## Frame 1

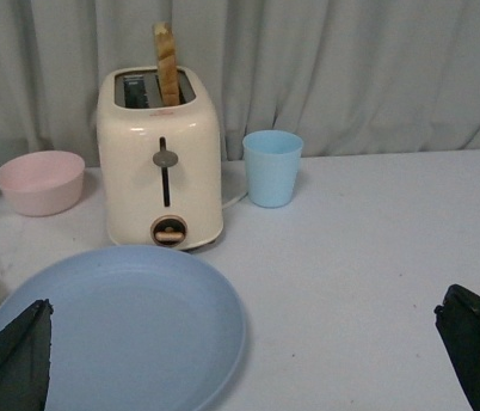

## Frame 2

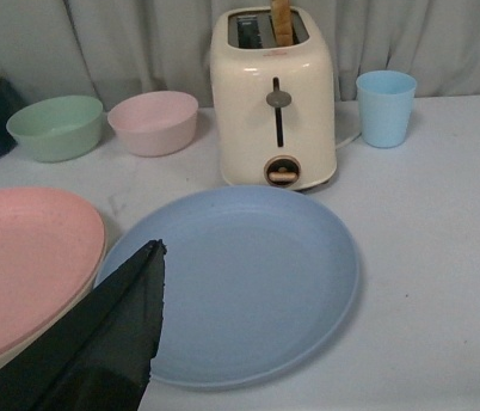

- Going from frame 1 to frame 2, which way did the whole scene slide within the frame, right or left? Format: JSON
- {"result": "right"}
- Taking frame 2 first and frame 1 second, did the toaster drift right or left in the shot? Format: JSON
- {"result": "left"}
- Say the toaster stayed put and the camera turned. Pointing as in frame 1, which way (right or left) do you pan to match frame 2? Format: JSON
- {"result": "left"}
